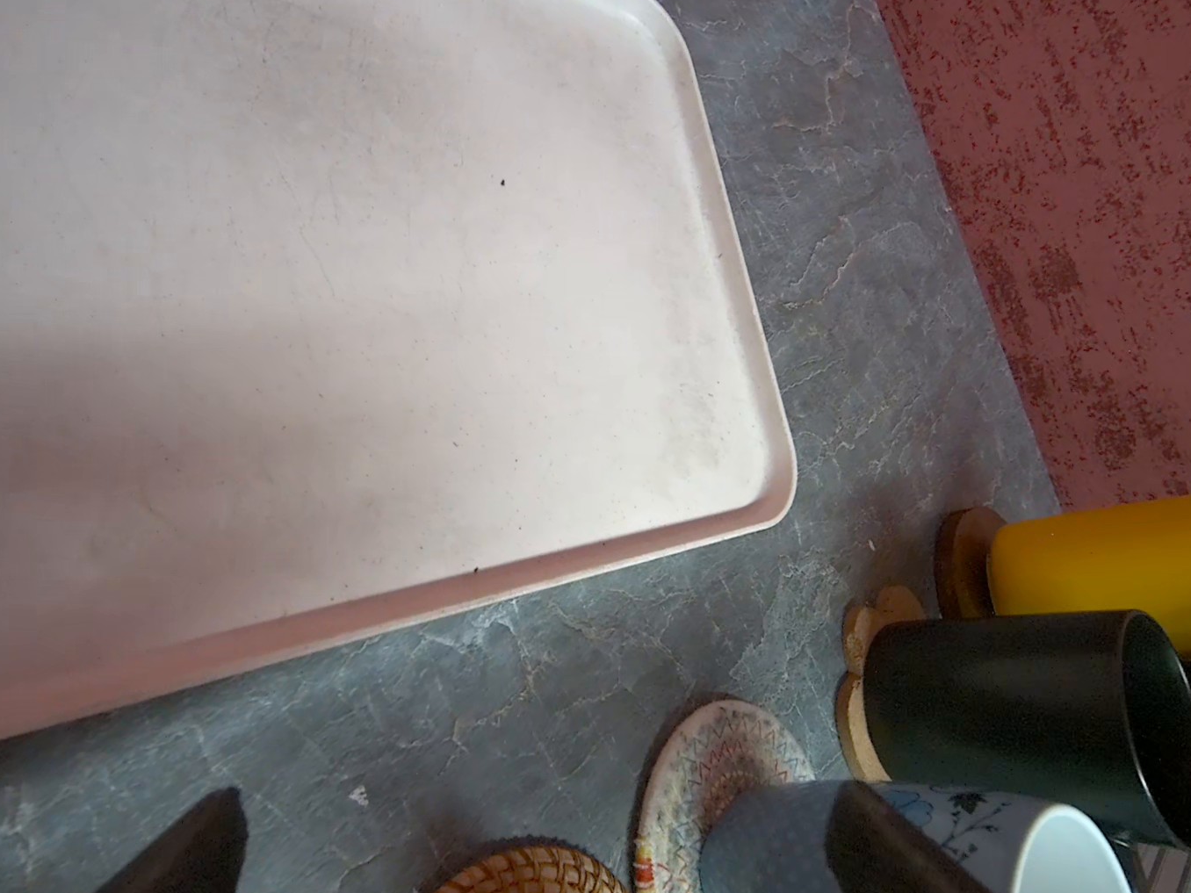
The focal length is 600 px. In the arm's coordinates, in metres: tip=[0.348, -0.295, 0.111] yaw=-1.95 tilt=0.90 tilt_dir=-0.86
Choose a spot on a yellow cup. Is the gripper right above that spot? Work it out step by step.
Yellow cup: pixel (1123, 569)
Where the gripper would land: (361, 756)
Offset right in the picture: about 0.350 m
Offset up in the picture: about 0.065 m
Picture right, in the arm's axes = (cos(yaw), sin(yaw)) = (cos(-1.95), sin(-1.95)) = (-0.370, -0.929)
Picture up, in the arm's axes = (-sin(yaw), cos(yaw)) = (0.929, -0.370)
Move = offset right * picture right + offset up * picture up = 0.350 * (-0.370, -0.929) + 0.065 * (0.929, -0.370) = (-0.069, -0.349) m
Goal = tip + move = (0.348, -0.295) + (-0.069, -0.349) = (0.279, -0.644) m
Distance to move = sqrt((-0.069)^2 + (-0.349)^2) = 0.356 m
Lined up (within 0.02 m)? 0.356 >= 0.02, so no
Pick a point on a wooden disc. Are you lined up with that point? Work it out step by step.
Wooden disc: pixel (963, 560)
Where the gripper would land: (361, 756)
Offset right in the picture: about 0.354 m
Offset up in the picture: about 0.081 m
Picture right, in the arm's axes = (cos(yaw), sin(yaw)) = (cos(-1.95), sin(-1.95)) = (-0.370, -0.929)
Picture up, in the arm's axes = (-sin(yaw), cos(yaw)) = (0.929, -0.370)
Move = offset right * picture right + offset up * picture up = 0.354 * (-0.370, -0.929) + 0.081 * (0.929, -0.370) = (-0.056, -0.359) m
Goal = tip + move = (0.348, -0.295) + (-0.056, -0.359) = (0.292, -0.654) m
Distance to move = sqrt((-0.056)^2 + (-0.359)^2) = 0.363 m
Lined up (within 0.02 m)? 0.363 >= 0.02, so no
